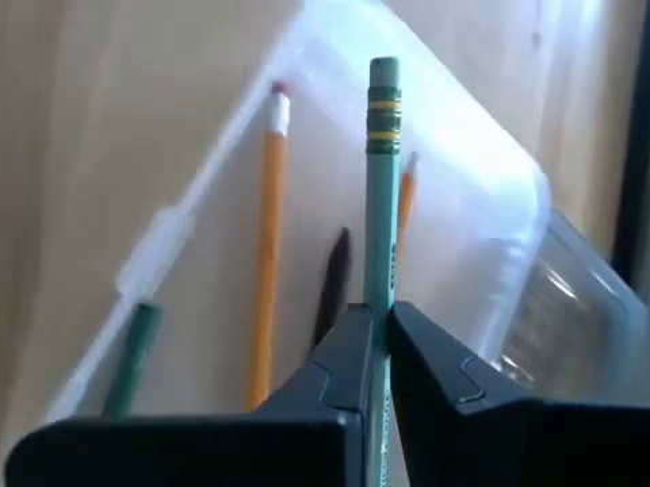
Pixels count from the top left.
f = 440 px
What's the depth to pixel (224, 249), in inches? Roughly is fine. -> 6
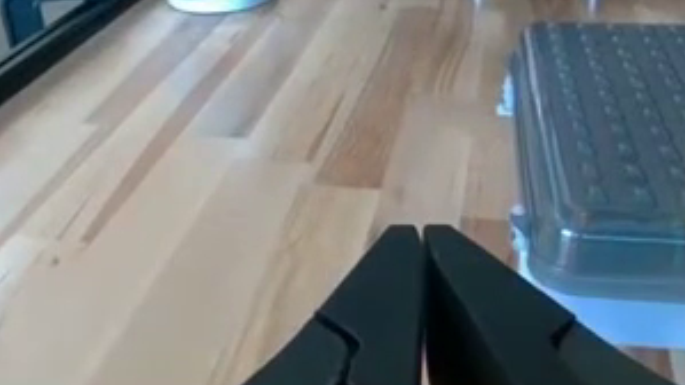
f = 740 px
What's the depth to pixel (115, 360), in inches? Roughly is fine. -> 12
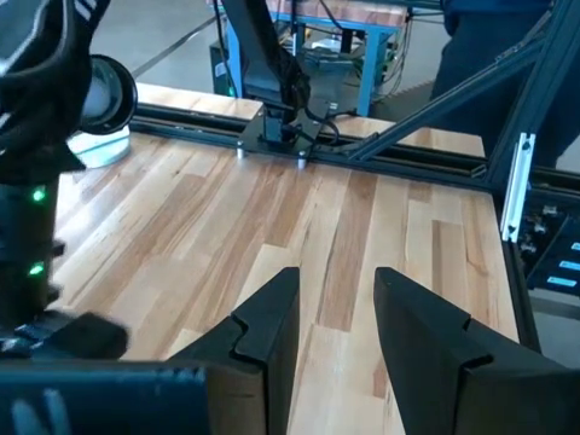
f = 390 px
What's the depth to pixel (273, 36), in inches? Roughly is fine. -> 20
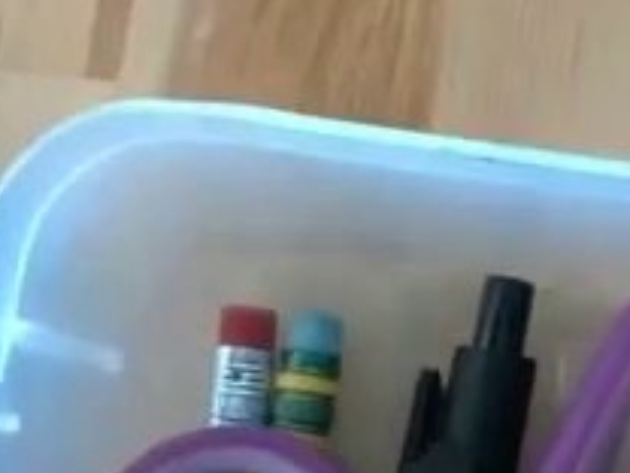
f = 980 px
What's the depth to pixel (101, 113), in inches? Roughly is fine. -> 5
